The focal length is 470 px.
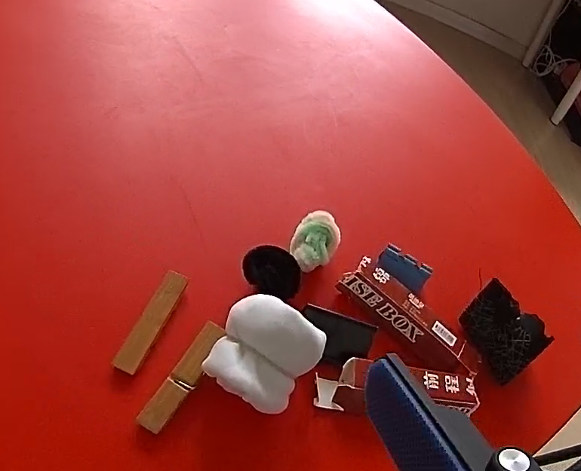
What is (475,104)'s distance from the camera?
0.46 metres

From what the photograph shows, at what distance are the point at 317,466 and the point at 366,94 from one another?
314mm

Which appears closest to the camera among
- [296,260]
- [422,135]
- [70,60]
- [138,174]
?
[296,260]

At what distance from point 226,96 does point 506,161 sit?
0.877 ft

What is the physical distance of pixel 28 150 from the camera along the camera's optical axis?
10.28 inches

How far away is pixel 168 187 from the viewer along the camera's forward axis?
0.903ft

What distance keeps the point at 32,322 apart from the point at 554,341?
13.15 inches

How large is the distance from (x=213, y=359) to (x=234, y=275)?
0.221 ft

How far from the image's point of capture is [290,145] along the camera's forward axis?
329 mm

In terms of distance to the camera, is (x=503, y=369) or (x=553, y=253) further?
(x=553, y=253)

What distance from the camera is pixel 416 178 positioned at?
0.35 meters

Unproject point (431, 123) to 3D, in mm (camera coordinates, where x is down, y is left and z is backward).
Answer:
(-100, -133, -405)

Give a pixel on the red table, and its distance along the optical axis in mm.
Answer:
(169,63), 356 mm

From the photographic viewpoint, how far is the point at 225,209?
276 millimetres

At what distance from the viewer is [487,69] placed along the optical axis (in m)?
1.77

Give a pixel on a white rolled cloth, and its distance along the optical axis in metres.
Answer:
[267, 357], 0.190 metres

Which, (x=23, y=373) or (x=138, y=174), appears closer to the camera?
(x=23, y=373)

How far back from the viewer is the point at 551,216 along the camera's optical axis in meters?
0.38

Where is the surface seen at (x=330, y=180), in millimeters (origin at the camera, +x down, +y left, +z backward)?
(-37, -28, -318)
